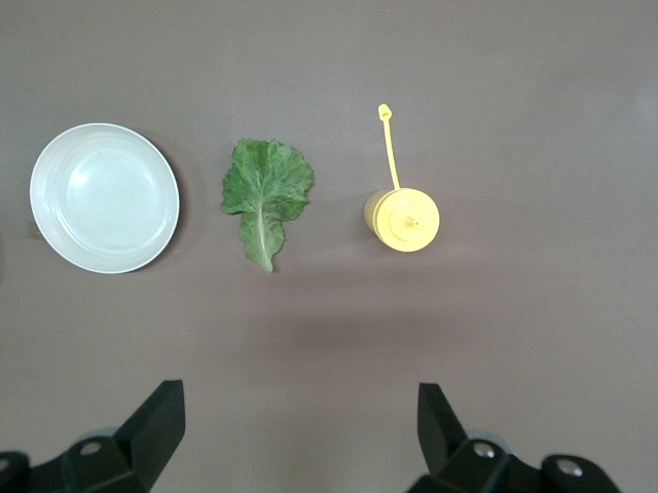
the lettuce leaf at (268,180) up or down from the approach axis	Up.
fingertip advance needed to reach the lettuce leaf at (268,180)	15.0 in.
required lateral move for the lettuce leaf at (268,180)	Left.
